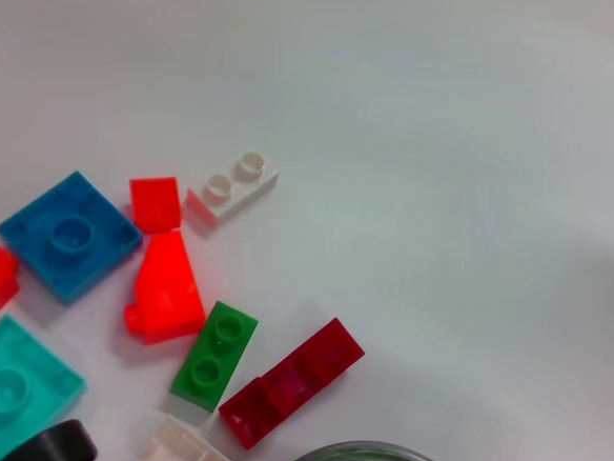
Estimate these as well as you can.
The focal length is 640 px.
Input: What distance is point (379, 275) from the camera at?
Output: Around 9.3 in.
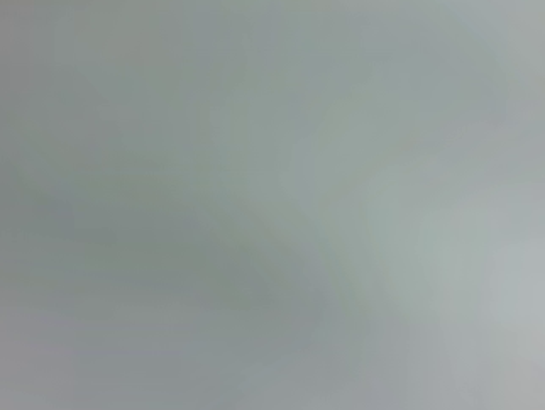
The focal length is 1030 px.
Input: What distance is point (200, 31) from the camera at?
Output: Around 11.2 in.
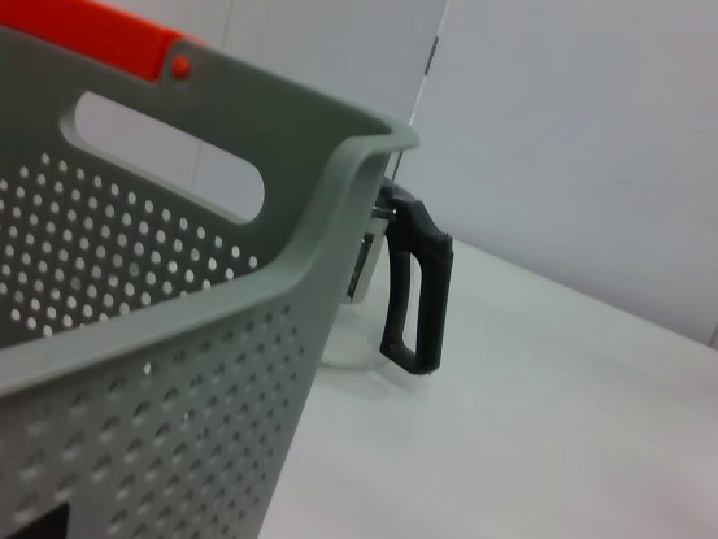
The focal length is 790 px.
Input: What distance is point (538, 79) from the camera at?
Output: Around 33.1 in.
